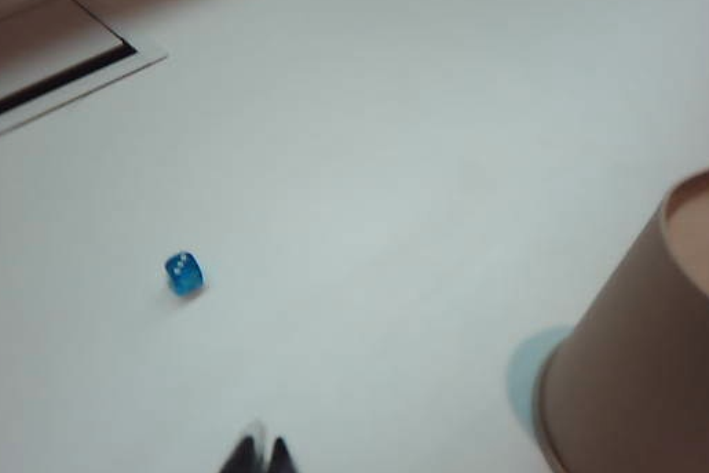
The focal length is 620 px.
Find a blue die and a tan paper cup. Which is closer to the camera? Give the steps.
Blue die: pixel (186, 276), depth ≈ 24.5 cm
Tan paper cup: pixel (642, 407), depth ≈ 16.0 cm
Depths: 16.0 < 24.5
Answer: tan paper cup
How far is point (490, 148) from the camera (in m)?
0.30
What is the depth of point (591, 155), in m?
0.29
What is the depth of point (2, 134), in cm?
32.1
